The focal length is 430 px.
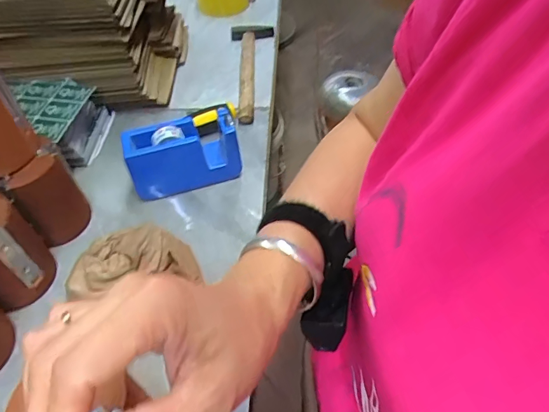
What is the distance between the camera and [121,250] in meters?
0.432

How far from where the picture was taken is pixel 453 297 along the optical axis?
0.686 feet

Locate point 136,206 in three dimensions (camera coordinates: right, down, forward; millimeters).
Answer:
(-166, 1, 514)

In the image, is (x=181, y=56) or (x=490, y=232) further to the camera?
(x=181, y=56)

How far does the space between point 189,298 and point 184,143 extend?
0.311 m

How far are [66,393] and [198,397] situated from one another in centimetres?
5.4

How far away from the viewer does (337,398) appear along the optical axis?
0.354 metres

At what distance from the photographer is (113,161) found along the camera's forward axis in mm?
570

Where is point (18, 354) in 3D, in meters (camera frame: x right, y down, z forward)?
(-0.246, 0.143, 0.409)

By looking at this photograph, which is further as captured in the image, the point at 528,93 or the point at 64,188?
the point at 64,188

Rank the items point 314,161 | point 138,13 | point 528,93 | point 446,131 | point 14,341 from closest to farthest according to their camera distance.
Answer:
point 528,93, point 446,131, point 314,161, point 14,341, point 138,13

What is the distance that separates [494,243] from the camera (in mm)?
191

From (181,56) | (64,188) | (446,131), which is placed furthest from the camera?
(181,56)

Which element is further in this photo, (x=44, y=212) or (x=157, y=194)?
(x=157, y=194)

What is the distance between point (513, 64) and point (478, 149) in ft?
0.136

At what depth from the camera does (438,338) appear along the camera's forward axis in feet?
0.719

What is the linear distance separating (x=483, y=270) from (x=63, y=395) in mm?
187

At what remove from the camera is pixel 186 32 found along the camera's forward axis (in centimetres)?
73.1

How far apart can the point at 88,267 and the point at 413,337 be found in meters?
0.319

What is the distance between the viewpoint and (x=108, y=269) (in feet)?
1.383

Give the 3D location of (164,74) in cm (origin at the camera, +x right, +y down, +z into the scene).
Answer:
(-16.7, -20.1, 64.7)

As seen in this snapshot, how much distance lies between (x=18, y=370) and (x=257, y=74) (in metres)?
0.477

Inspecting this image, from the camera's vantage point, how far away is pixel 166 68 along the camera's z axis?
65.5 centimetres
